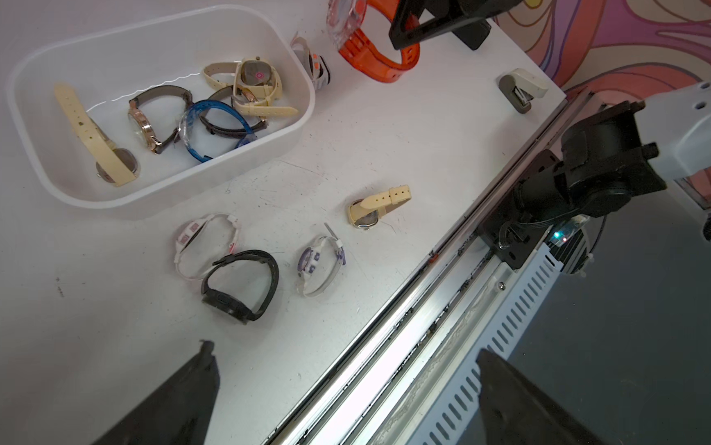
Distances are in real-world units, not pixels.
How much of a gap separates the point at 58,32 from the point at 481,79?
57.6 centimetres

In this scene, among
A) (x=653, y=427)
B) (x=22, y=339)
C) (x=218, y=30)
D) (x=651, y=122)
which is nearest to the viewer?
(x=22, y=339)

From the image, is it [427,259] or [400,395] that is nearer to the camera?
[400,395]

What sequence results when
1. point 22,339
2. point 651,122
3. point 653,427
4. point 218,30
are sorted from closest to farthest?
point 22,339 < point 651,122 < point 218,30 < point 653,427

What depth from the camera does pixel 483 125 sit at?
1.408 ft

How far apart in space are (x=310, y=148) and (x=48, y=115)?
246mm

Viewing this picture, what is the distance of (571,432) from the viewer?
0.213 ft

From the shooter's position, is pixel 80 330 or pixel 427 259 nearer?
pixel 80 330

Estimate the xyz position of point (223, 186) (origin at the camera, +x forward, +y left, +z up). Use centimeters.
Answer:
(29.7, 14.7, 3.8)

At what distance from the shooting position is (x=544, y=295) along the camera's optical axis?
1.200 feet

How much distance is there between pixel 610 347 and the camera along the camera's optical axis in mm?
368

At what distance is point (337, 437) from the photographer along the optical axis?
0.262 metres

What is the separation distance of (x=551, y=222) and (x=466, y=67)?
0.266 metres

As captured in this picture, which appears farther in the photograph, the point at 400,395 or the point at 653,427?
the point at 653,427

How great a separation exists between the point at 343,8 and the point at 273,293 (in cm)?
23.0

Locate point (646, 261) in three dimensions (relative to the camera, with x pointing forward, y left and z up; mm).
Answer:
(430, -431, -53)

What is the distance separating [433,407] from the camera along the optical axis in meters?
0.291

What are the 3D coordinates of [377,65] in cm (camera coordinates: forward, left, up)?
(21.2, -1.7, 11.5)

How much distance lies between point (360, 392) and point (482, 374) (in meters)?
0.218

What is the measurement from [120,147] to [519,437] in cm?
37.8

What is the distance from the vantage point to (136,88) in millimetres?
293

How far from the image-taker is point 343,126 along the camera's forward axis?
360 millimetres

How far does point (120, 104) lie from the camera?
11.30 inches
